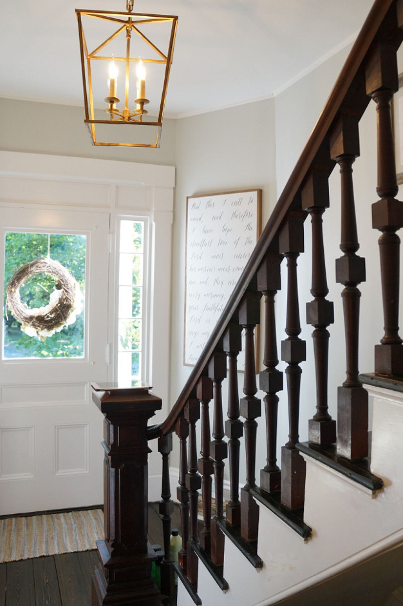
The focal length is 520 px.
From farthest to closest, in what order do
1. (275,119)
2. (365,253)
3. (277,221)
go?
1. (275,119)
2. (365,253)
3. (277,221)

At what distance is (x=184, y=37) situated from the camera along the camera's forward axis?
9.07 feet

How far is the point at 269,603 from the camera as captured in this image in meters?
1.31

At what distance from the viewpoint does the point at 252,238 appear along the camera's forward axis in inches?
136

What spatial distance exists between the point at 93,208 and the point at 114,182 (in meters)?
0.25

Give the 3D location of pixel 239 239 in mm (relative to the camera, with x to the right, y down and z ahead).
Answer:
(259, -427, 3531)

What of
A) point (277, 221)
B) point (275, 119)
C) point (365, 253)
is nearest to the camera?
point (277, 221)

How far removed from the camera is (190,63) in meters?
3.06

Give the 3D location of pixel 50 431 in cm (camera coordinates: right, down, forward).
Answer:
(-105, 89, 363)

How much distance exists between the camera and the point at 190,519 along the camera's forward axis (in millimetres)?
1902

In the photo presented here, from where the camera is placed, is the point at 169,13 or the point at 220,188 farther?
the point at 220,188

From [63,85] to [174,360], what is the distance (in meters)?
2.03

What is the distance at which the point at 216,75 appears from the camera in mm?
3212

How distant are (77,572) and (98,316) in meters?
1.65

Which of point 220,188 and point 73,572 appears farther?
point 220,188

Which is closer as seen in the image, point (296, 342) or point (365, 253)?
point (296, 342)

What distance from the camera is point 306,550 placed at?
1.13 meters

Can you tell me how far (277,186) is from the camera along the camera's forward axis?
3.39 m

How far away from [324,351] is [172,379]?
2.85 m

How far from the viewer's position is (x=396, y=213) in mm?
864

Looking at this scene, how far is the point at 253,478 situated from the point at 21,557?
81.6 inches

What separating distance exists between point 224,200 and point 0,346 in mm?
1826

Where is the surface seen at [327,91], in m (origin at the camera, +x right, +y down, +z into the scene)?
(0.71, -1.20, 2.93)
